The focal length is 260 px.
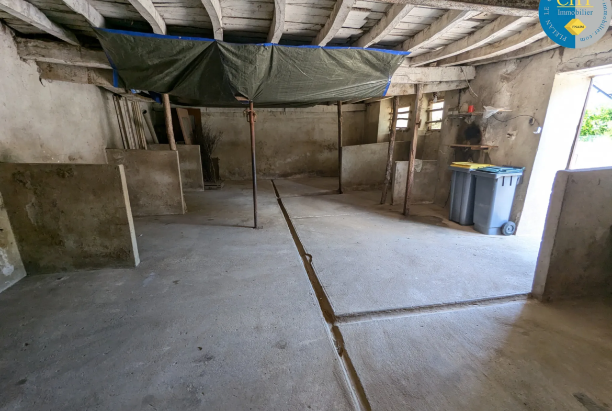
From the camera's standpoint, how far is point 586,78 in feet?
9.71

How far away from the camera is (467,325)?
70.7 inches

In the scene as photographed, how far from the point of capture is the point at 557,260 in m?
2.03

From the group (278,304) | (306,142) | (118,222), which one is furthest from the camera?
(306,142)

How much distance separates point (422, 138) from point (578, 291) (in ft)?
13.5

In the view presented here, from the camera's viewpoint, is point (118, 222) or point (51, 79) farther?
point (51, 79)

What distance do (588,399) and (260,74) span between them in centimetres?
360

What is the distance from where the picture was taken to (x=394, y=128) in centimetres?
484

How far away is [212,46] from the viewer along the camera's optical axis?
8.91 ft

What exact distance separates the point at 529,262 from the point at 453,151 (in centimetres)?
232

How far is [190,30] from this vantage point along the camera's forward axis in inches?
107

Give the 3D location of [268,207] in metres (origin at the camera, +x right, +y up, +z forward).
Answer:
(-0.71, -0.03, 4.79)

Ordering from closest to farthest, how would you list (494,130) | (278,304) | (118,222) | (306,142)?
(278,304), (118,222), (494,130), (306,142)

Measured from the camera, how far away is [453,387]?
1350 millimetres

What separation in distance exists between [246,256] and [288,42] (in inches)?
101

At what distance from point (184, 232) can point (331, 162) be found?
5.89 m

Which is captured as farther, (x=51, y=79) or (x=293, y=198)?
(x=293, y=198)

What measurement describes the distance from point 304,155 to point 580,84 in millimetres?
6223

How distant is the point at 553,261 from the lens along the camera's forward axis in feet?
6.63

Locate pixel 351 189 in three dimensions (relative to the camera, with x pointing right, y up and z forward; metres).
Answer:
(1.09, 0.38, 6.13)

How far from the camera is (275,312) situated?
1937 millimetres

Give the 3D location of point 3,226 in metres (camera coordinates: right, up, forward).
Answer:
(-2.62, -0.18, 2.22)

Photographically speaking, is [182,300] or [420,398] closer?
[420,398]
